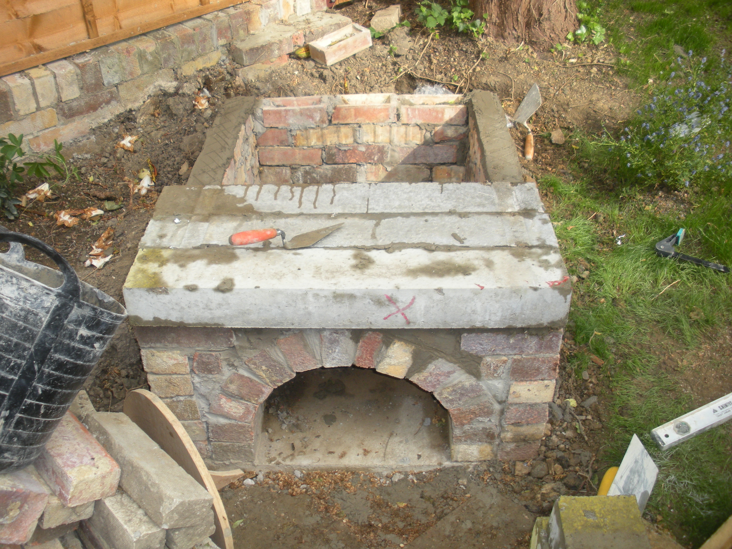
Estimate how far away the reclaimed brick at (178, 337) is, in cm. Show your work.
Edge pixels: (135, 336), (234, 338)
Actual size ~ 21.8 cm
Apparent size = sqrt((234 - 135)**2 + (338 - 336)**2) = 99 px
Focal length ~ 760 px
Depth = focal length * actual size / apparent size = 760 * 21.8 / 99 = 167.4 cm
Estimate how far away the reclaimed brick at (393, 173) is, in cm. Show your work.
Edge pixels: (365, 173), (429, 173)
Actual size ~ 23.3 cm
Apparent size = 429 - 365 = 64 px
Depth = focal length * actual size / apparent size = 760 * 23.3 / 64 = 276.7 cm
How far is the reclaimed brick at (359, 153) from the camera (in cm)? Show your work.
Edge pixels: (324, 154), (387, 153)
Actual size ~ 22.2 cm
Apparent size = sqrt((387 - 324)**2 + (154 - 153)**2) = 63 px
Depth = focal length * actual size / apparent size = 760 * 22.2 / 63 = 267.8 cm
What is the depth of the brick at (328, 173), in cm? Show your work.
Edge pixels: (291, 175), (356, 173)
Actual size ~ 23.1 cm
Apparent size = sqrt((356 - 291)**2 + (175 - 173)**2) = 65 px
Depth = focal length * actual size / apparent size = 760 * 23.1 / 65 = 270.1 cm
